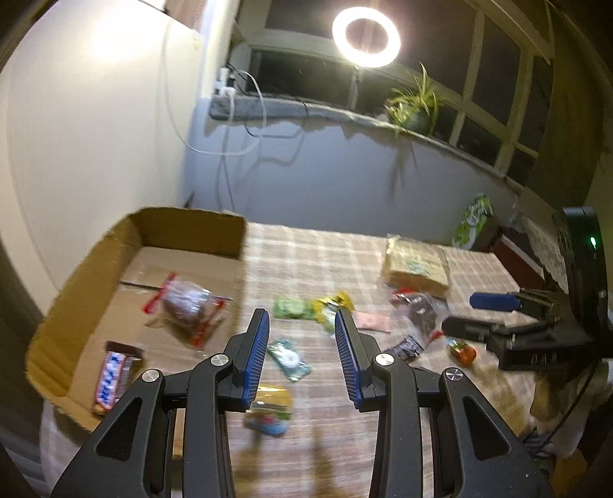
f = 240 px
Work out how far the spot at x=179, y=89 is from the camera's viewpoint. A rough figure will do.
About 41 cm.
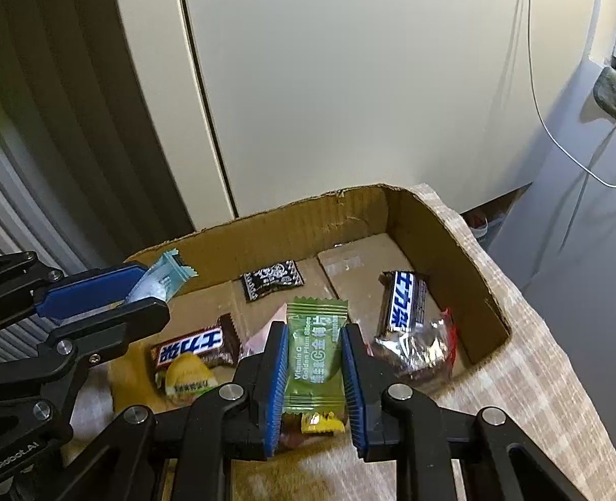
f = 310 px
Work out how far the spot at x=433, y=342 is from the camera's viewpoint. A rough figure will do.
About 19 cm.
